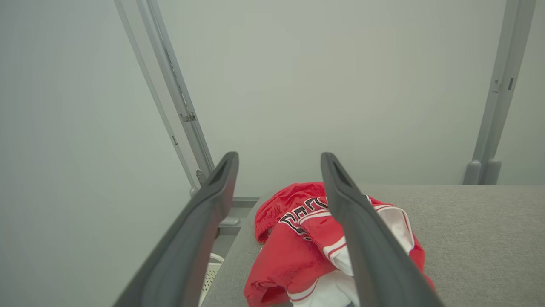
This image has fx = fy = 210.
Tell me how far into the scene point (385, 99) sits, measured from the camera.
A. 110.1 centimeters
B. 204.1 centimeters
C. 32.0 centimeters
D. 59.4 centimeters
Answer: D
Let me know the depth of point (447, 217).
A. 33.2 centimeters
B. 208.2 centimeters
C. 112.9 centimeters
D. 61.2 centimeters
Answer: A
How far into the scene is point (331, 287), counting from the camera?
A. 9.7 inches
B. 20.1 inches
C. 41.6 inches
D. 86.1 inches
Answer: A
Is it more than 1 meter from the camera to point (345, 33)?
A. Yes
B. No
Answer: B
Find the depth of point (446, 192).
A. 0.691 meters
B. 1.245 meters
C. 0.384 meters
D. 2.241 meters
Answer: C
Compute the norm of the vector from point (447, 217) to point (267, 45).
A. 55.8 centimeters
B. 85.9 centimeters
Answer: A
